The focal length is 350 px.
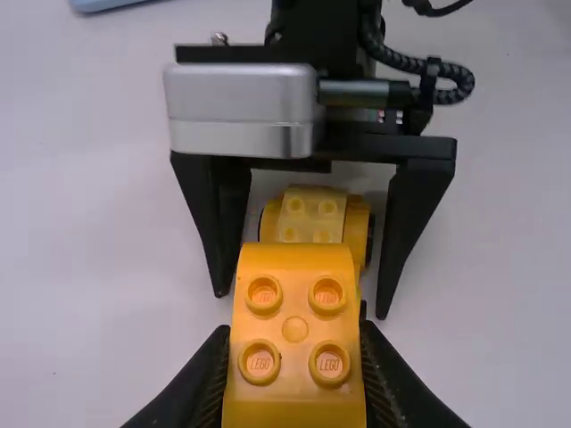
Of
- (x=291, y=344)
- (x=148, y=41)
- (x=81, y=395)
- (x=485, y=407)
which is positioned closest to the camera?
(x=291, y=344)

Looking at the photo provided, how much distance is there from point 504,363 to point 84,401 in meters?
0.212

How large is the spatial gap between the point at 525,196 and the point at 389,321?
112 millimetres

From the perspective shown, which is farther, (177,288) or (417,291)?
(177,288)

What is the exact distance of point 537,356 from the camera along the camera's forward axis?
0.163 meters

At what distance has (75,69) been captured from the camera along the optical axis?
33.4cm

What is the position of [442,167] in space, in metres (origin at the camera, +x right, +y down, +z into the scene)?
(0.059, -0.020, 0.137)

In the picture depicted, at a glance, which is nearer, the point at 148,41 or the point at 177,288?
the point at 177,288

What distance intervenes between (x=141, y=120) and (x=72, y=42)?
16.5 cm

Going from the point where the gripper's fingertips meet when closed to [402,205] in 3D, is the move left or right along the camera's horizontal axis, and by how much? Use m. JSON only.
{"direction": "right", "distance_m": 0.045}

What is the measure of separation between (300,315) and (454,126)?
0.202 meters

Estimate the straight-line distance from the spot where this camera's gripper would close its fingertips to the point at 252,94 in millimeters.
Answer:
69

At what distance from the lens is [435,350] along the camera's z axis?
17.0 cm

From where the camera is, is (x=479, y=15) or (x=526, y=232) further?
(x=479, y=15)

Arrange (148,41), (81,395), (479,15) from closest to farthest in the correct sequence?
(81,395)
(479,15)
(148,41)

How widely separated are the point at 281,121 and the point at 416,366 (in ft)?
0.449

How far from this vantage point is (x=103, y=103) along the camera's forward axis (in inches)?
11.88

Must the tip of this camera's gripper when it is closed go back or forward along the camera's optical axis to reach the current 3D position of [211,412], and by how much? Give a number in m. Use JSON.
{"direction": "back", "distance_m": 0.028}

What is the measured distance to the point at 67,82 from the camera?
32.6cm

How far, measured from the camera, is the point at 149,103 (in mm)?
293

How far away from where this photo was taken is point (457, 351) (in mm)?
168

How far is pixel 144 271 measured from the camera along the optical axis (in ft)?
0.704

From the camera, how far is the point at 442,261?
19.1 cm

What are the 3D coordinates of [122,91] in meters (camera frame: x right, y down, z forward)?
(-0.151, -0.112, 0.307)

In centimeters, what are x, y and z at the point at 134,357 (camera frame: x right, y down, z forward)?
(-8.7, 7.7, 18.9)

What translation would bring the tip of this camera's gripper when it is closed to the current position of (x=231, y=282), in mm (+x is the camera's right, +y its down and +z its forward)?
(-35, 1, 98)

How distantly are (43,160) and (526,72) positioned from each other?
377 millimetres
